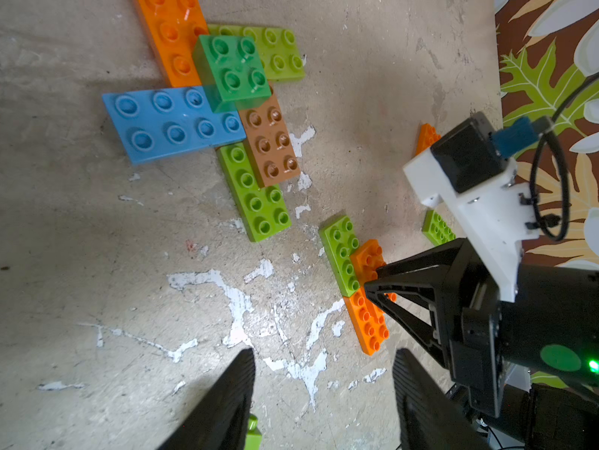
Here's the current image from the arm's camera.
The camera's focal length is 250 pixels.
Operator here: in the gripper camera, should I jog up or down to aim at the square lime brick at column 259, row 202?
[A] up
[B] down
A
left/right distance from the fingertips to the square lime brick at column 259, row 202
[A] 0.047 m to the right
[B] 0.047 m to the left
B
Is the square lime brick at column 259, row 202 still farther away than 0.2 m along the line the tool tip is pointing?
[A] No
[B] Yes
A
